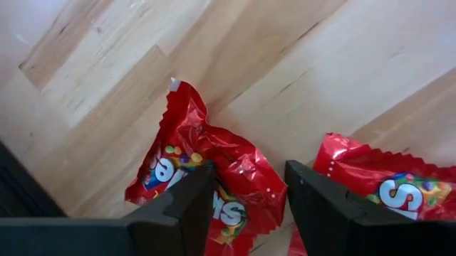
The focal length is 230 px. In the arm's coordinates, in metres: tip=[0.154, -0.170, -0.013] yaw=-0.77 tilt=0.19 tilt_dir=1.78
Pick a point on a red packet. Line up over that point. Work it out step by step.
Red packet: pixel (239, 171)
Going straight down, the gripper lands at: (251, 170)
Error right in the picture ≈ -0.005 m
Error up in the picture ≈ 0.005 m
Picture right, in the arm's axes = (cos(yaw), sin(yaw)) = (cos(-0.77), sin(-0.77)) = (0.718, -0.696)
Picture up, in the arm's axes = (-sin(yaw), cos(yaw)) = (0.696, 0.718)
Move = error right × picture right + error up × picture up = -0.005 × (0.718, -0.696) + 0.005 × (0.696, 0.718) = (0.000, 0.007) m
New position = tip + move = (0.154, -0.170) + (0.000, 0.007) = (0.154, -0.163) m
Distance to move = √(0.000² + 0.007²) = 0.007 m
Lined up before moving (within 0.02 m)? 0.007 < 0.02, so yes
